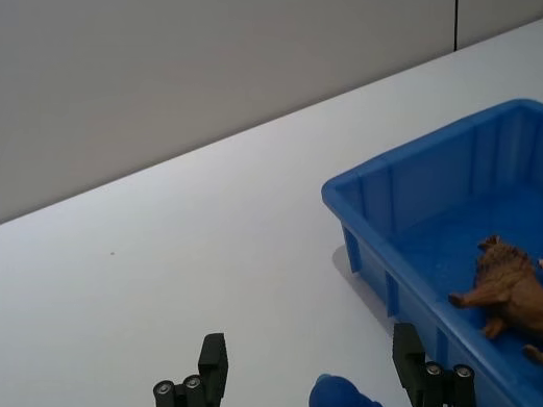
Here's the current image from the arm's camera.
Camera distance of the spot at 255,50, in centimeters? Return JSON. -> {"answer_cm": 46.2}
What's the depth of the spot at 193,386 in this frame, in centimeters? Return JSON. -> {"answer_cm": 15.5}
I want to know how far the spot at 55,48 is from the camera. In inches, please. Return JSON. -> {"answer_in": 15.3}
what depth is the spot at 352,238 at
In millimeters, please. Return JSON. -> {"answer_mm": 263}
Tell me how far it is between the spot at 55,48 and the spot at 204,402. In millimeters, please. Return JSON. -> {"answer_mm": 370}
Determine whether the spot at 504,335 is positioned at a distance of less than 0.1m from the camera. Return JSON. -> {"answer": false}
